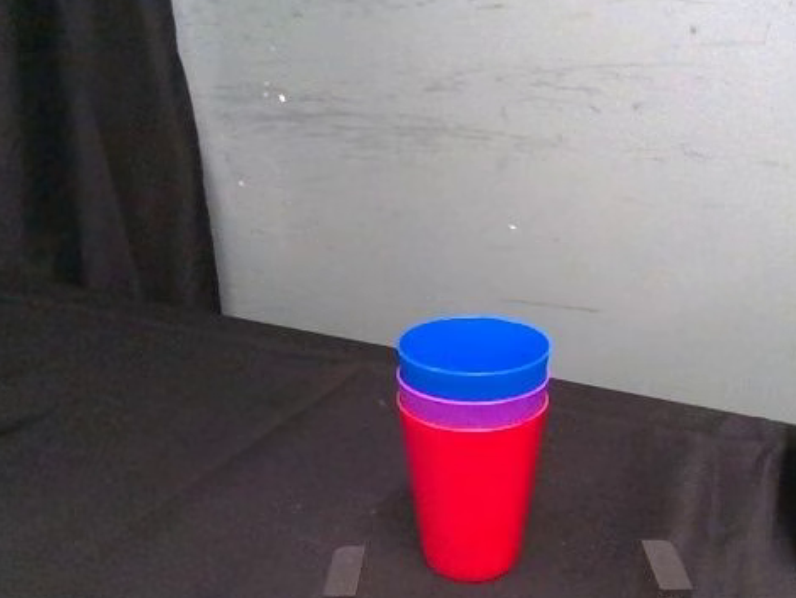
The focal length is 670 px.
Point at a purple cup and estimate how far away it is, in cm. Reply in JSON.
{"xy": [451, 414], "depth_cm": 25.5}
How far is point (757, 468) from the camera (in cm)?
38.0
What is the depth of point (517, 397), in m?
0.257
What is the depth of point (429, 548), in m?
0.300
